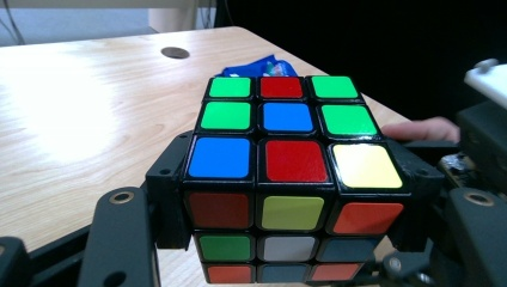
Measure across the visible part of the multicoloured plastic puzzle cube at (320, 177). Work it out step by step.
Real size ≈ 6.1 cm
Edges: (180, 181), (404, 176)
Apparent size = sqrt((404 - 180)^2 + (181 - 176)^2) = 224 px
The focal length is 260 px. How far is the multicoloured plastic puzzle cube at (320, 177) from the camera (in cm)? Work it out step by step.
Depth = focal length * real size / apparent size = 260 * 6.1 / 224 = 7.1 cm
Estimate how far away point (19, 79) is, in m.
0.31
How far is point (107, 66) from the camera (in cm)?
37.5
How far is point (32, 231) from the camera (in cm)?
18.7
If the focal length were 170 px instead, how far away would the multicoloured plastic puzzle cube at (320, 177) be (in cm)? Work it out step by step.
Depth = focal length * real size / apparent size = 170 * 6.1 / 224 = 4.6 cm
